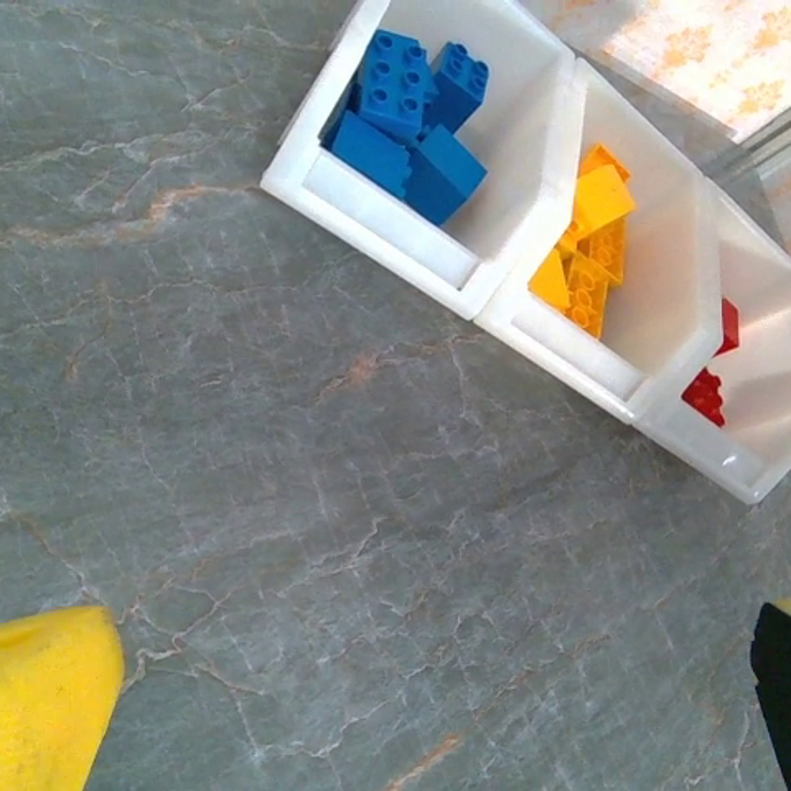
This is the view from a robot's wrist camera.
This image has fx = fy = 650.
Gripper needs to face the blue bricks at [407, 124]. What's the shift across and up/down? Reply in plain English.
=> Move 1 centimeter to the left and 5 centimeters up.
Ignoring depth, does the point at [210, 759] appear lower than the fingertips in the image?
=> Yes.
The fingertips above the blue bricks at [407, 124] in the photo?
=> No.
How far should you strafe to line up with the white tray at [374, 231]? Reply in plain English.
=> Roughly 3 centimeters to the left.
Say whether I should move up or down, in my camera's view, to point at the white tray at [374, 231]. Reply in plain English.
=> It has to go up to point at the white tray at [374, 231].
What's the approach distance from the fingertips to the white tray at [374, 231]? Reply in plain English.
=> 23 centimeters.
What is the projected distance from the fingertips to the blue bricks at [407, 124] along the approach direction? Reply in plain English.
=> Approximately 28 centimeters.
